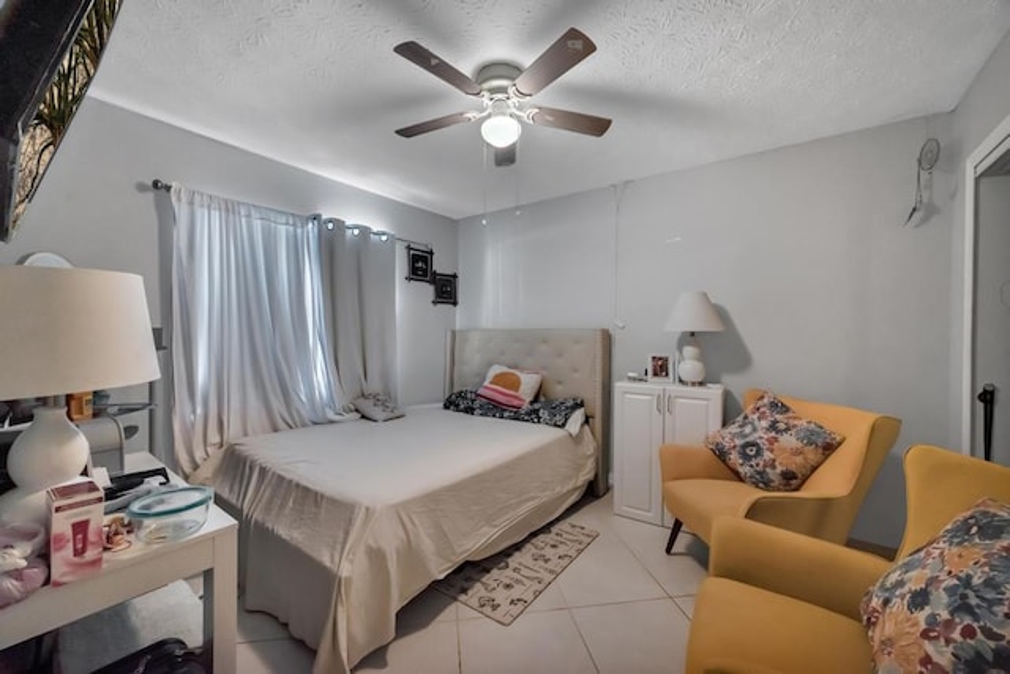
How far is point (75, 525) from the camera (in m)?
0.88
